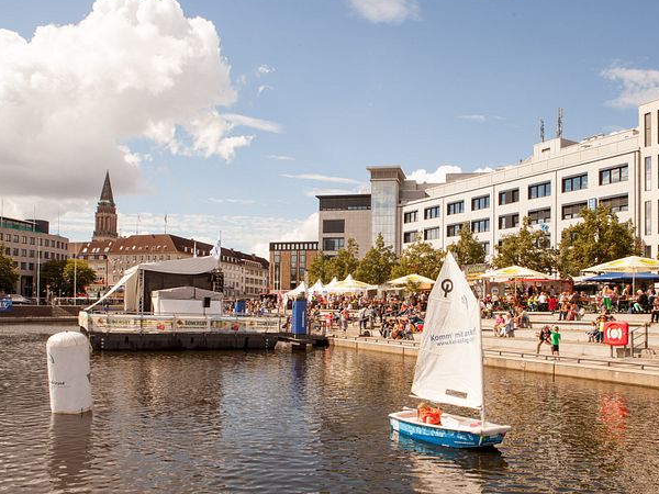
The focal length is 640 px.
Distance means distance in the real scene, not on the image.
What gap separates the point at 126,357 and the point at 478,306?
101ft

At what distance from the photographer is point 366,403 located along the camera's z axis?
26.1 meters

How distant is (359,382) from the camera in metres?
32.0

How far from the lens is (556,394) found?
27926 mm

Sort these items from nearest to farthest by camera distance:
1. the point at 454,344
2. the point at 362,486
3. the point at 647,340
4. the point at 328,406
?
the point at 362,486 → the point at 454,344 → the point at 328,406 → the point at 647,340

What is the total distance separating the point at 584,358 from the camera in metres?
33.8

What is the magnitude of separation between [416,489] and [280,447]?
510 centimetres

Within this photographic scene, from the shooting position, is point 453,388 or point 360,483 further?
point 453,388

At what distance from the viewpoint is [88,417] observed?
75.0ft

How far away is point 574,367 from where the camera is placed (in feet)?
108

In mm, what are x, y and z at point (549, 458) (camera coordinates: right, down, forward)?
(6225, 5979, 17806)

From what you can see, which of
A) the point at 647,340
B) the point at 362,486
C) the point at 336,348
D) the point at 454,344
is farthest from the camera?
the point at 336,348

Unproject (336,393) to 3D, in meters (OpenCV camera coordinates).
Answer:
(0.33, 6.58, 28.65)

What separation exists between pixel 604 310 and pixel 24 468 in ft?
111

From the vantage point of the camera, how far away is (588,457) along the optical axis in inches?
706

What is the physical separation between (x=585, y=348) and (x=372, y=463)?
23.2 metres

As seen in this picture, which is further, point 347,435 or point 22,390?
point 22,390

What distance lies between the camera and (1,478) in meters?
16.0

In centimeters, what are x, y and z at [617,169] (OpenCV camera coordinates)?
(3575, -959, 7837)

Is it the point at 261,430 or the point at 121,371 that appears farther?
the point at 121,371

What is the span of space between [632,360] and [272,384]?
18.2 m

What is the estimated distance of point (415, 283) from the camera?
59657 millimetres

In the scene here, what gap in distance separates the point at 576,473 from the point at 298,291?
160ft
